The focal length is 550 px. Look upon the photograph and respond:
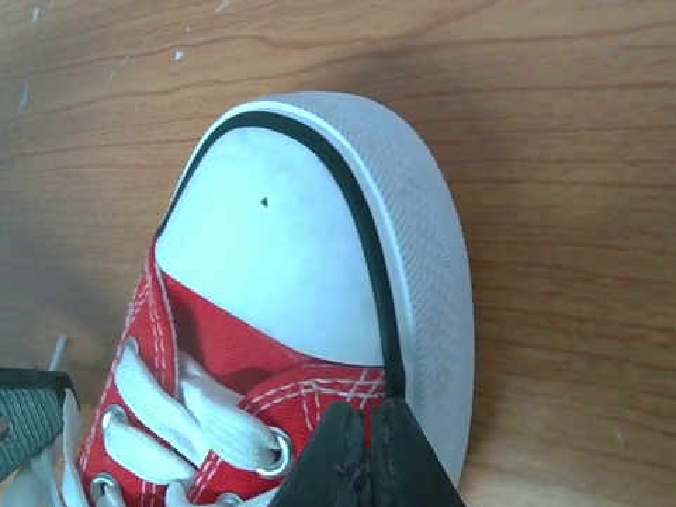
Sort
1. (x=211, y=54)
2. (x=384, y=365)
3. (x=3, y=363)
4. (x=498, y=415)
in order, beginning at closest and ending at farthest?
(x=384, y=365) < (x=498, y=415) < (x=211, y=54) < (x=3, y=363)

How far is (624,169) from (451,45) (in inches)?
2.14

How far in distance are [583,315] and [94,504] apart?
0.388 ft

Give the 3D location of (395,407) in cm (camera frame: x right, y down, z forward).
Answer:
(0.9, 2.4, 8.6)

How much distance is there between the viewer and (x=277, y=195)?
0.11m

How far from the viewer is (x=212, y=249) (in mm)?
117

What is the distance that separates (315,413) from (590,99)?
0.09 m

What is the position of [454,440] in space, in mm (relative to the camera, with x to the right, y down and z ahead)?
(24, 38, 113)

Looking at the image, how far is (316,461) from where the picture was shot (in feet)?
0.23

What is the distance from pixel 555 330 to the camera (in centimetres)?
12.2

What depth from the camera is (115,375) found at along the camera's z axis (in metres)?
0.13

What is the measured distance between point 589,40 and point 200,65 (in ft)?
0.42

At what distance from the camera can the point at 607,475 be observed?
11.4cm

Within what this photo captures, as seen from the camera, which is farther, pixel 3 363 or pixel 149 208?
pixel 3 363

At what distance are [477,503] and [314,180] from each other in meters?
0.08

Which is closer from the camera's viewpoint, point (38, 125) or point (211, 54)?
point (211, 54)

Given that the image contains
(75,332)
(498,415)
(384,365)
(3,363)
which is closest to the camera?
(384,365)

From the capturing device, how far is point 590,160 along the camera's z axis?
120 millimetres

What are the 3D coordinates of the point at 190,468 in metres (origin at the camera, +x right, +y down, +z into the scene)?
(-0.031, 0.045, 0.119)

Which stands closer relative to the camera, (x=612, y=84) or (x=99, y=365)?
(x=612, y=84)

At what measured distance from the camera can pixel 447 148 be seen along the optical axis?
139 mm

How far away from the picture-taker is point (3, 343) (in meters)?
0.24
